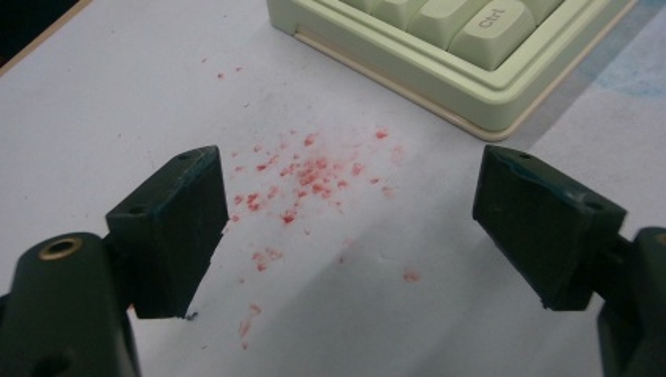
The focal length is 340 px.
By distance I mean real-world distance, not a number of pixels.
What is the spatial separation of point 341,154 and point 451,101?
4.7 cm

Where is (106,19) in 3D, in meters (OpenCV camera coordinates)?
(-0.193, -0.144, 0.287)

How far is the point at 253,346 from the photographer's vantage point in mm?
117

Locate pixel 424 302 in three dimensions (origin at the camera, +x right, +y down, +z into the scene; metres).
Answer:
(0.028, 0.035, 0.105)

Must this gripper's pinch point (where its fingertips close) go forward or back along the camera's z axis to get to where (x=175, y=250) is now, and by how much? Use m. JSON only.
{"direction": "back", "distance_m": 0.033}

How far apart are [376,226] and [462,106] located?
0.169 feet

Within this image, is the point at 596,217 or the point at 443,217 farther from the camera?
the point at 443,217

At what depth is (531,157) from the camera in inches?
3.44

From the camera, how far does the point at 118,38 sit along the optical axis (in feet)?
0.861

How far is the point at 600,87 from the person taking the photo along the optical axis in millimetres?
117

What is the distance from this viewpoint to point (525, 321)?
0.309 ft

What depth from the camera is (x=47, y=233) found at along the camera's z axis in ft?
0.600

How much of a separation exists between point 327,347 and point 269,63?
0.476ft

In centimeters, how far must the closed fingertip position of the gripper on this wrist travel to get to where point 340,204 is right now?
2.6

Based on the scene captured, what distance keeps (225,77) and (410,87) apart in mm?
110

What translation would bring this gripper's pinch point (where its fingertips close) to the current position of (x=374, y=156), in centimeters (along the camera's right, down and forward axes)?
(1.2, -0.8, 2.8)

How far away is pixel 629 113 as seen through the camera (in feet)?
0.359

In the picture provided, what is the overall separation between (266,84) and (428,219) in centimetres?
11.2

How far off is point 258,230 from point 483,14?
0.111 metres

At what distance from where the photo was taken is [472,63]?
0.371 feet

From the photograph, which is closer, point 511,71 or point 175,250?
point 175,250

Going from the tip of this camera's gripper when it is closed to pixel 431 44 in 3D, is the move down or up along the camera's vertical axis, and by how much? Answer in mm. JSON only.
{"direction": "up", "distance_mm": 47}

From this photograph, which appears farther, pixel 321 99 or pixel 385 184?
pixel 321 99

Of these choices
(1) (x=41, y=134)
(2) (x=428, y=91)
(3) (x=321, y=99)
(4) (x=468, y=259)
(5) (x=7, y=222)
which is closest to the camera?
(4) (x=468, y=259)

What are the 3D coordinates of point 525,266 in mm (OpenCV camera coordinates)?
(46, 19, 82)

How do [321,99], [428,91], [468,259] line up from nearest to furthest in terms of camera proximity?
[468,259]
[428,91]
[321,99]

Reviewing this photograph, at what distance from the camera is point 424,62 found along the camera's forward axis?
12.0cm
